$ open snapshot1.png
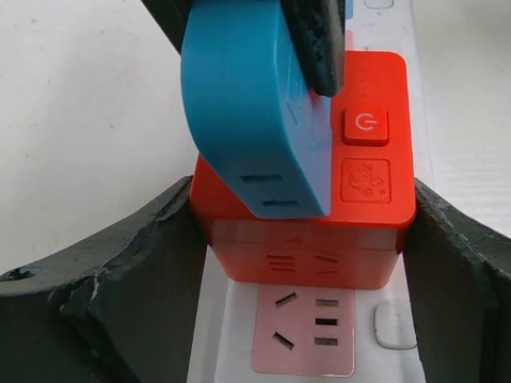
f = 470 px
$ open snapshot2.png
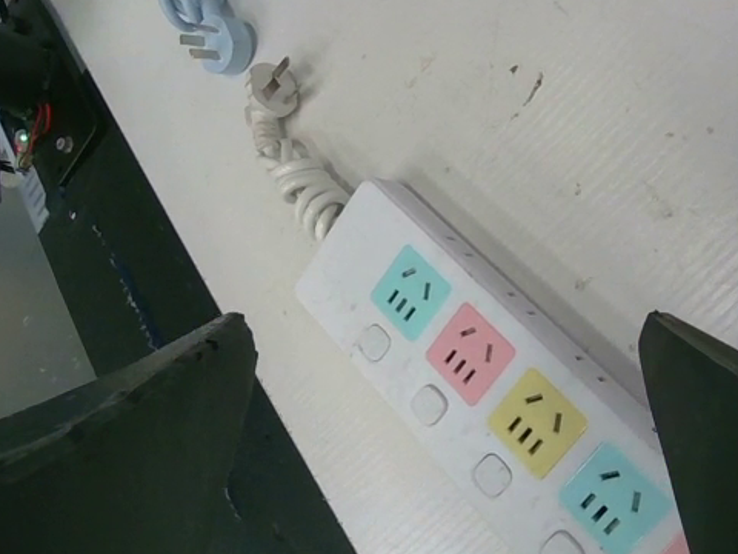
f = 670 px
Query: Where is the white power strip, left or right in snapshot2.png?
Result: Right
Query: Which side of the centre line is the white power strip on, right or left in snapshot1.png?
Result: Right
